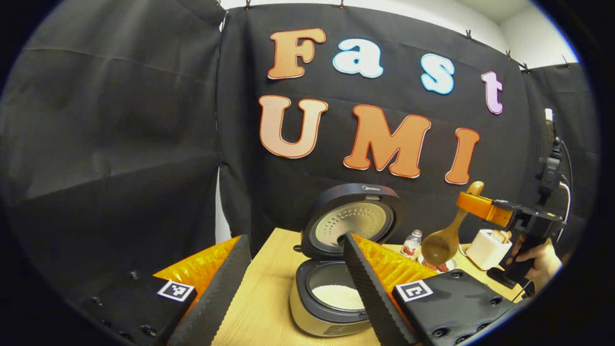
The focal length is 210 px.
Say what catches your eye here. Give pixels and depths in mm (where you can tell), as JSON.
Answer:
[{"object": "wooden spoon", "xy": [442, 243], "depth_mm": 313}, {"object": "rice cooker", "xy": [331, 297]}]

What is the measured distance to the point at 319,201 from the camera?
0.41 meters

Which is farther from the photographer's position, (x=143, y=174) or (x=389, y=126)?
(x=389, y=126)

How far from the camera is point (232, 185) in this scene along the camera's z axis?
1067 mm

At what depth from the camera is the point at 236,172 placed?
3.452ft

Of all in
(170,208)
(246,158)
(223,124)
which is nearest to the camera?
(170,208)

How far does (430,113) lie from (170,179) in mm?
1170

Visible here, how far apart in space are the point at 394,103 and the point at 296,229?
33.98 inches

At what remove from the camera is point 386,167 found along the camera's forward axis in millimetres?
871

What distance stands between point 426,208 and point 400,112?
54.3cm

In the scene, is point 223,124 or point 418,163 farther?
point 223,124

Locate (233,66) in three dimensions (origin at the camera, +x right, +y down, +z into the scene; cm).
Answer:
(-38.7, -63.4, 87.7)

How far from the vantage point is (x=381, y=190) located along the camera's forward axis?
0.40 m

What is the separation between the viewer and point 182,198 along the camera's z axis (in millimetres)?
756

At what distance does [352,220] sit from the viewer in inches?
17.63

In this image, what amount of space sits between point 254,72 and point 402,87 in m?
0.73

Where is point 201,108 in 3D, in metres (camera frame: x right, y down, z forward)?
(-0.499, -0.338, 0.817)

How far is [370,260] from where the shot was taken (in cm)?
11.3
